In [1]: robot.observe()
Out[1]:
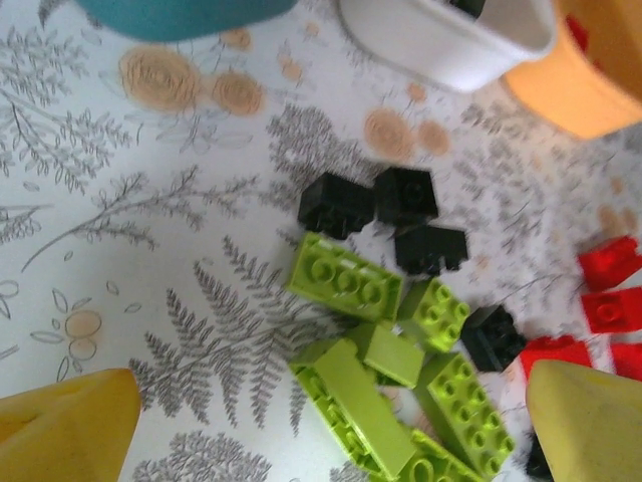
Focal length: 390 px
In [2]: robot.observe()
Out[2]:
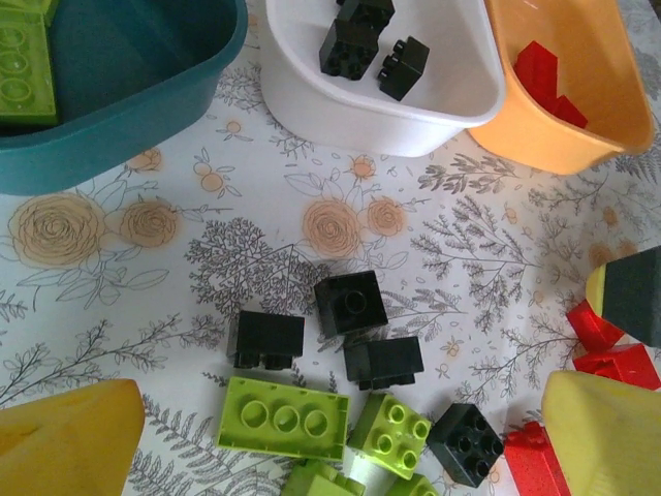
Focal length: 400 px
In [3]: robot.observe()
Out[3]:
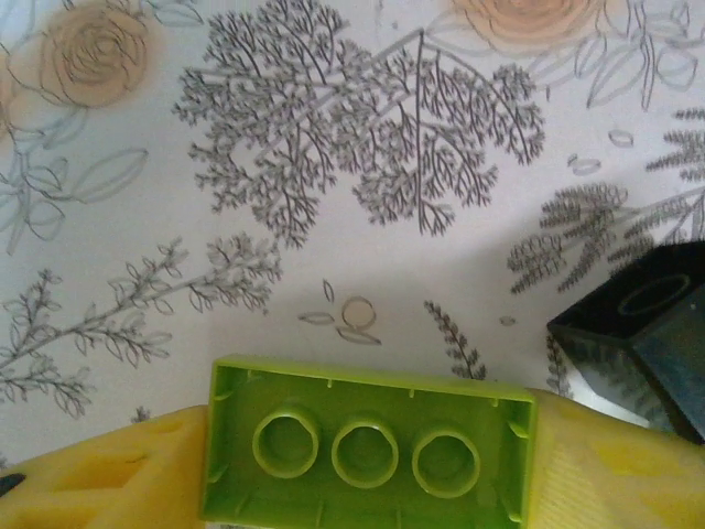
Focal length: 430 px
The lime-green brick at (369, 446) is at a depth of 88 mm.
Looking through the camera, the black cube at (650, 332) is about 66 mm away.
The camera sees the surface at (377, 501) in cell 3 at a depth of 88 mm.
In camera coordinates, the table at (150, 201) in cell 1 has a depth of 187 mm.
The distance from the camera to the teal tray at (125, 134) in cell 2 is 183 mm.
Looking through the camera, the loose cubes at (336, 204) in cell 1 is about 196 mm away.
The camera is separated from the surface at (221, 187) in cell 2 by 237 mm.
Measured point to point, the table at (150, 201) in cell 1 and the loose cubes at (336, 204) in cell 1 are 90 mm apart.
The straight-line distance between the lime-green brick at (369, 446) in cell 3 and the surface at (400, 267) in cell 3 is 39 mm.
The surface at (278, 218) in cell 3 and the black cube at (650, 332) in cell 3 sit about 75 mm from each other.
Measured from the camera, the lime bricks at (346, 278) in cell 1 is 213 mm away.
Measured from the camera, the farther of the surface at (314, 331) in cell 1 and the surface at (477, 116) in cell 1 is the surface at (477, 116) in cell 1.
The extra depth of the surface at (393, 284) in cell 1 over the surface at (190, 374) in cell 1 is 51 mm.
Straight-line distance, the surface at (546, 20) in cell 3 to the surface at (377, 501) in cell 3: 114 mm.
